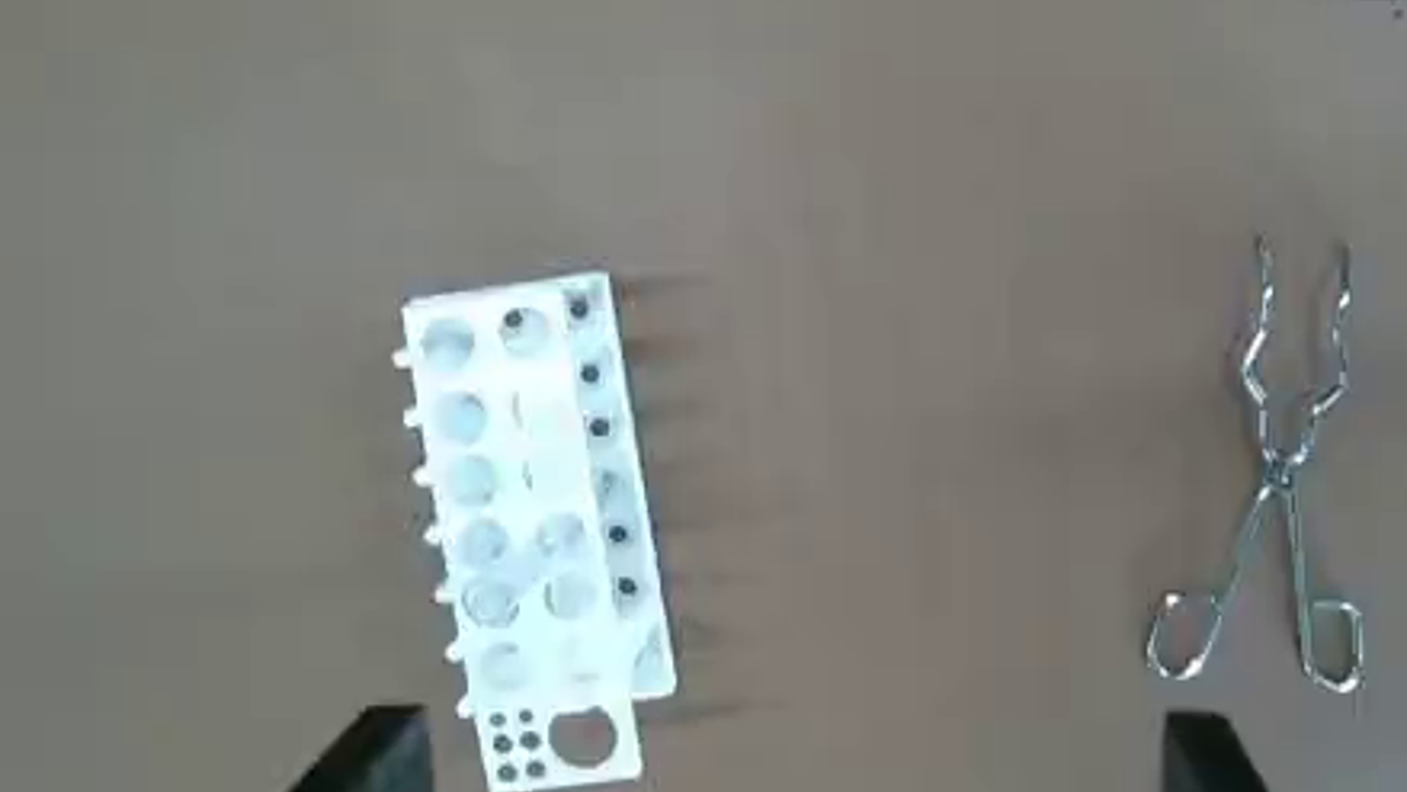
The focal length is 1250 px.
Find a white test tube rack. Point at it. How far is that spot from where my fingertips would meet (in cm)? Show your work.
Where the fingertips would meet: at (805, 729), depth ≈ 15.6 cm
White test tube rack: at (530, 537), depth ≈ 54.3 cm
Ahead = object depth − fingertip depth = 54.3 − 15.6 = 38.7 cm
Right of the fingertips ≈ -14.0 cm
Down from the fingertips ≈ 4.2 cm
Total distance = √(ahead² + right² + down²) = √(38.7² + (-14.0)² + 4.2²) = 41.4 cm
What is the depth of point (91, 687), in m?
0.65
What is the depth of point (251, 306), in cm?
62.8
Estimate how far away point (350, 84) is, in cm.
61.4
